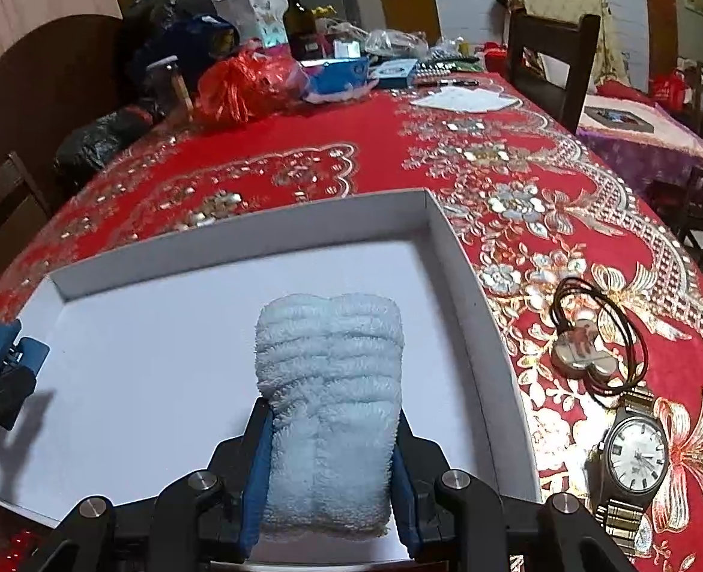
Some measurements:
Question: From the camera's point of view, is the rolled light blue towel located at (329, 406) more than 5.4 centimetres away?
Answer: yes

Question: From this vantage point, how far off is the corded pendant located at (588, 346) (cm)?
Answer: 16.1 centimetres

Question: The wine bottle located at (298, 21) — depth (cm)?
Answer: 73.2 centimetres

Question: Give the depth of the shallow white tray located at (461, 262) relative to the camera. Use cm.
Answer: 18.7 centimetres

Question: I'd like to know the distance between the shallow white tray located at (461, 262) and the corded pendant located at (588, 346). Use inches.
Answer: 3.2 inches

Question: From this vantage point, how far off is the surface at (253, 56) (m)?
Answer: 0.620 metres

